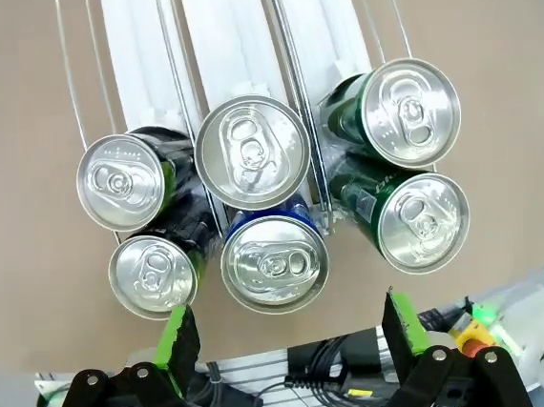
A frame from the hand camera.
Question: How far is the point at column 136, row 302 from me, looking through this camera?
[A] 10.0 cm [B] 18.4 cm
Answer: B

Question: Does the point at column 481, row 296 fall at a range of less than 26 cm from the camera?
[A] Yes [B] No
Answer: B

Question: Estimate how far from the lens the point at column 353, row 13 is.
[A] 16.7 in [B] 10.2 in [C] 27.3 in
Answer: B

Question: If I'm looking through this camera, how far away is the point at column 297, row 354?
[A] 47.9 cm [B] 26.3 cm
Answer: A

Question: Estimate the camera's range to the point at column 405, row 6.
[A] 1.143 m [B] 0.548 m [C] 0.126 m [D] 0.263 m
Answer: D

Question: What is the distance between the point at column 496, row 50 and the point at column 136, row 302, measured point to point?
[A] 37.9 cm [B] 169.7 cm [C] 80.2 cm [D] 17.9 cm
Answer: A

